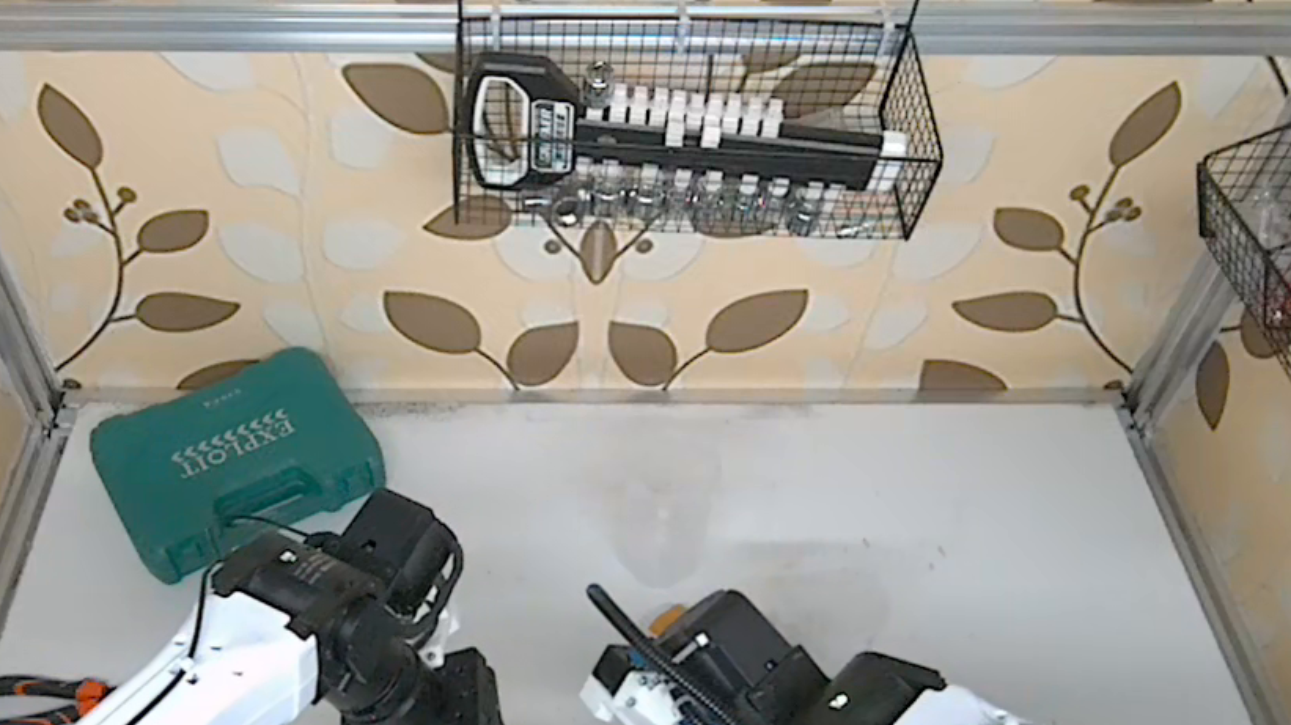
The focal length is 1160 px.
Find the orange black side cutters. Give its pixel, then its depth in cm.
(84, 694), 99.7 cm
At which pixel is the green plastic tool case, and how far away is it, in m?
(197, 474), 1.117 m
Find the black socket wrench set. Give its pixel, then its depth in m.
(535, 118), 0.851 m
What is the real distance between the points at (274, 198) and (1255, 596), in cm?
100.9
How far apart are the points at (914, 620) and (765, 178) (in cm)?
43.5
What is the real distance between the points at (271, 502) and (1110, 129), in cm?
84.2
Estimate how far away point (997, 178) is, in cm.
106.1
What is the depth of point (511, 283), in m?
1.16
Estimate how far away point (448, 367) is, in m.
1.24
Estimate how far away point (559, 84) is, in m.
0.82
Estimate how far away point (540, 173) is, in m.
0.90
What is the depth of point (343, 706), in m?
0.68
